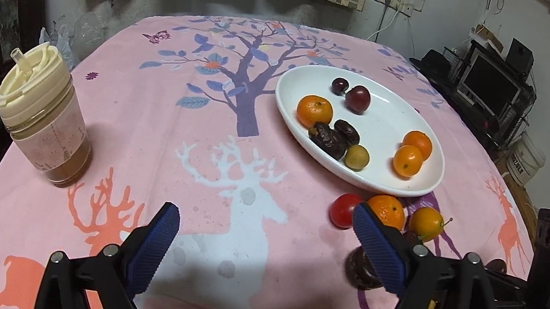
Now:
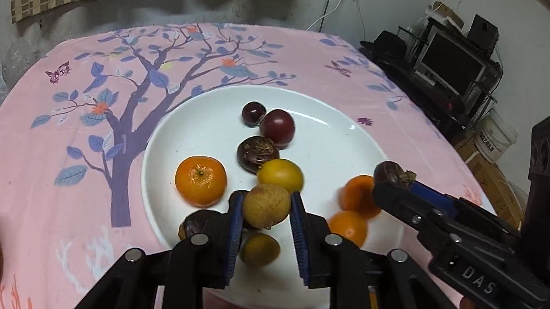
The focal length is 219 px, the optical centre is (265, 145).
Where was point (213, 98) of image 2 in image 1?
[313, 69]
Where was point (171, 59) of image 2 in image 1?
[267, 43]
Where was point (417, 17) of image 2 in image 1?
[461, 39]
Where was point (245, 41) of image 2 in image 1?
[320, 41]
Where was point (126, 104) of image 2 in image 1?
[237, 65]
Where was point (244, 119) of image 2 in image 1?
[333, 88]
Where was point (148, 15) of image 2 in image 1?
[221, 10]
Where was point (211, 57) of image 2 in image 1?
[298, 47]
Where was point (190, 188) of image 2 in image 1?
[310, 113]
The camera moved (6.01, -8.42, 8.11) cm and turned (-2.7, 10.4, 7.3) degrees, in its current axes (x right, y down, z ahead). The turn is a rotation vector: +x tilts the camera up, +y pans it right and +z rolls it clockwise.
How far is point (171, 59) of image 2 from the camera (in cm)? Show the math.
Same point in image 1: (267, 43)
Lens distortion: too large to triangulate
Depth ≈ 34.0 cm
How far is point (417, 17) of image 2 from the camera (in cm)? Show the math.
Same point in image 1: (461, 39)
Lens distortion: too large to triangulate
Depth ≈ 106.0 cm
